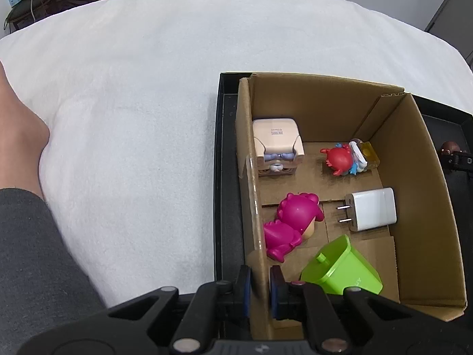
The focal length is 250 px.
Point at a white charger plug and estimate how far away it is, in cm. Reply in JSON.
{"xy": [370, 209], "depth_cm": 23.1}
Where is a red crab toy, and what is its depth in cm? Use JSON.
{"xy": [341, 159], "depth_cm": 23.4}
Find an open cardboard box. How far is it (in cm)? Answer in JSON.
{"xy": [253, 202], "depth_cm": 15.5}
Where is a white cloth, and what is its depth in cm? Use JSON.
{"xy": [128, 120], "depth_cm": 27.5}
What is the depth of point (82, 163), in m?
0.254
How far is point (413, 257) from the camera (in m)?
0.207
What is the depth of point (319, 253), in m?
0.213
